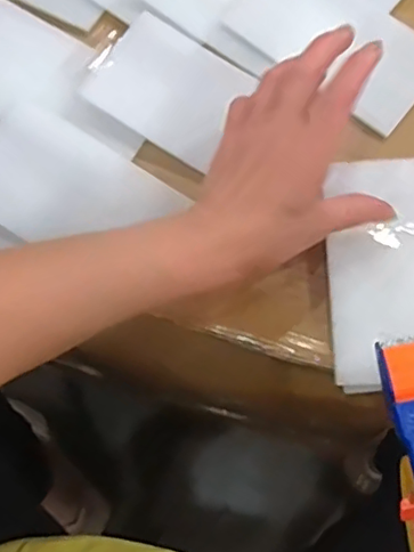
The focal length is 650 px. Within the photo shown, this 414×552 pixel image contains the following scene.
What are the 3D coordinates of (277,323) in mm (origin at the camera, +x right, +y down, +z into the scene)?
(43, 29, 390)

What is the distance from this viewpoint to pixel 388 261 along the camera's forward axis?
1.252 ft

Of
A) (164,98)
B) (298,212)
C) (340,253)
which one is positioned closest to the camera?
(298,212)

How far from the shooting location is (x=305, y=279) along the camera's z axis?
403mm

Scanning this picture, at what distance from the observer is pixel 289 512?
0.868m

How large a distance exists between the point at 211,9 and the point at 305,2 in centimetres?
6.7

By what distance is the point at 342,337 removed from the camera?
374 millimetres

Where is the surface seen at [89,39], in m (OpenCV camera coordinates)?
(-0.082, -0.167, 0.467)

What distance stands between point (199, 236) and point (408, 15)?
0.256m

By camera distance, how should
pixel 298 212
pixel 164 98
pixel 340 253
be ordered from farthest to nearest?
1. pixel 164 98
2. pixel 340 253
3. pixel 298 212

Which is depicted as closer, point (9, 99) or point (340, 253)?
point (340, 253)

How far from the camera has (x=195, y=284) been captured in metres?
0.328

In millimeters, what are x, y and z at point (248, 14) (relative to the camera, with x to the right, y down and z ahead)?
(30, -187, 460)

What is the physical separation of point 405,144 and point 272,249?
0.499 ft

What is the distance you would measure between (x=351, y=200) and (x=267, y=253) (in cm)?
6.2

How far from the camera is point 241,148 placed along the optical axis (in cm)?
35.2

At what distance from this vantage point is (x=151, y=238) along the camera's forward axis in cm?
32.8

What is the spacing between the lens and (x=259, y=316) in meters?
0.392

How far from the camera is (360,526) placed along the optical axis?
512 millimetres

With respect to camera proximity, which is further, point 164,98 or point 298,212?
point 164,98

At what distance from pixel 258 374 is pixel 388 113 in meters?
0.197

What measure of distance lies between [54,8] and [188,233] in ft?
0.849

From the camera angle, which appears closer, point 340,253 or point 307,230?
point 307,230
